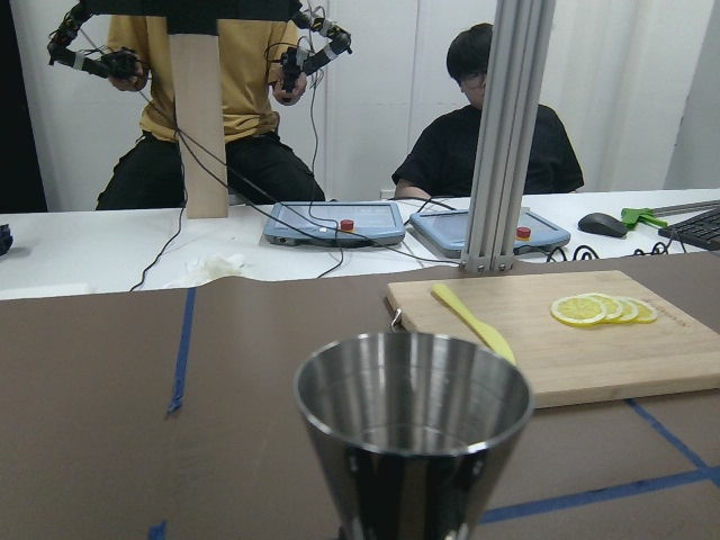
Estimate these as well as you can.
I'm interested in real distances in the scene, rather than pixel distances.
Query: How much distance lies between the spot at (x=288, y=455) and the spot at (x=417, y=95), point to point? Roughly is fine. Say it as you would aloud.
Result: two hundred forty centimetres
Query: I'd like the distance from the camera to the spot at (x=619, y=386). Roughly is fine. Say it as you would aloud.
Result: forty-seven centimetres
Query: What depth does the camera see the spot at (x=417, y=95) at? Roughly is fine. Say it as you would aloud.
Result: two hundred fifty-five centimetres
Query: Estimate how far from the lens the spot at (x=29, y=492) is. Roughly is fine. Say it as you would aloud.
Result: thirty-six centimetres
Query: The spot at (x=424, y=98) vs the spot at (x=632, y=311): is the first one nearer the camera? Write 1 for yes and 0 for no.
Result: 0
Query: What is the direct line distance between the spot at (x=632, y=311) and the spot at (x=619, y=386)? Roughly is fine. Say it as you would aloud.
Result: fifteen centimetres
